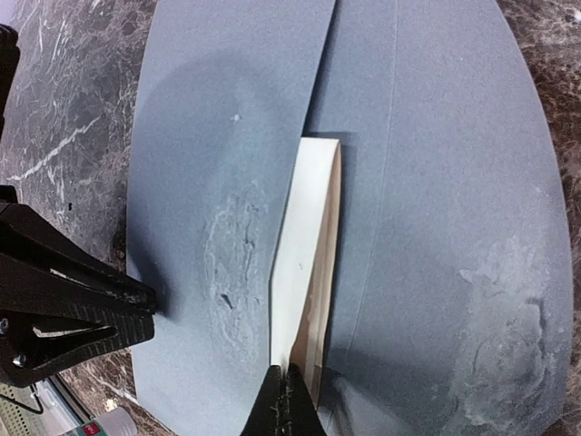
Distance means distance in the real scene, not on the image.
How much distance lies between point (x=91, y=90) and point (x=355, y=377), point to point? About 19.6 centimetres.
Point (x=91, y=90) farther than point (x=341, y=136) by? 7.0 centimetres behind.
Which has the larger depth value, point (x=81, y=14) or point (x=355, y=377)? I'd go with point (x=81, y=14).
How far back from the lens is point (x=226, y=401)? Approximately 11.1 centimetres.
How much distance separates the camera from point (x=395, y=298)? Around 7.7 centimetres.
